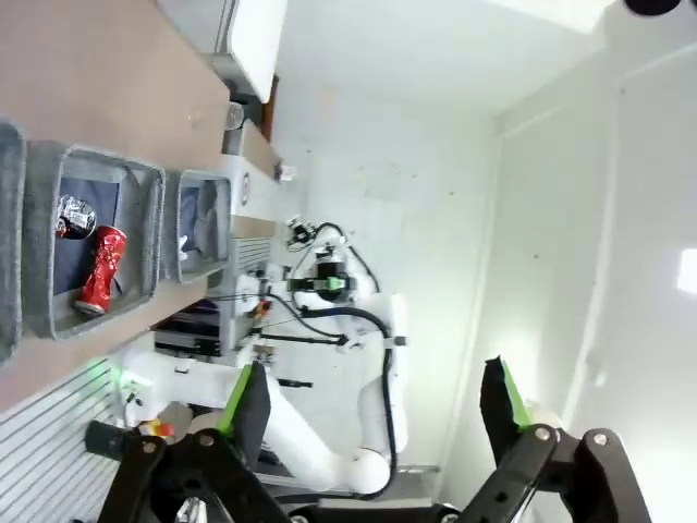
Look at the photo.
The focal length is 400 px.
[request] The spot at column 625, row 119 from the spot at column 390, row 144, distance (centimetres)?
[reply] 213.5 centimetres
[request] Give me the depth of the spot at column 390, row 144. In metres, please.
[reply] 3.462 metres
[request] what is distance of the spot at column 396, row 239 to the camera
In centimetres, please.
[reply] 355.8 centimetres
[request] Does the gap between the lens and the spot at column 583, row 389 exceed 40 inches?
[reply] yep
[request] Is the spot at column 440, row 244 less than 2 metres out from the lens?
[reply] nope
